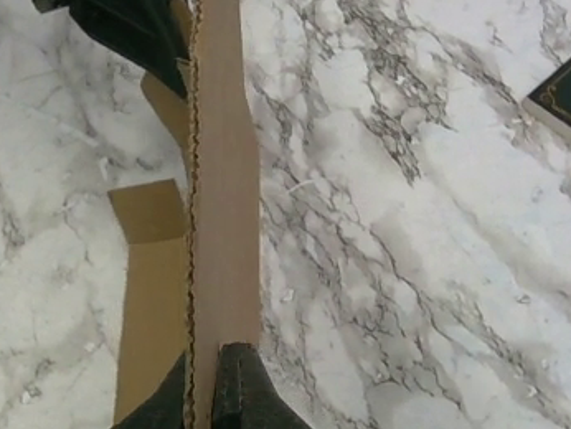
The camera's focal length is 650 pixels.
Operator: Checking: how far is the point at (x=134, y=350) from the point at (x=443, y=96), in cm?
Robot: It comes to 28.3 centimeters.
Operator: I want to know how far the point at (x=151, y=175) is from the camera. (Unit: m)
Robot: 0.441 meters, roughly.
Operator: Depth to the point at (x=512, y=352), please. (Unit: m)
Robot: Estimated at 0.386 meters.
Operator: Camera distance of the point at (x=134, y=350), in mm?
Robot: Roughly 373 millimeters.
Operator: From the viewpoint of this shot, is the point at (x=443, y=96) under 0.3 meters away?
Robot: Nope
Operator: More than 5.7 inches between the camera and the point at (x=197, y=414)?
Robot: Nope
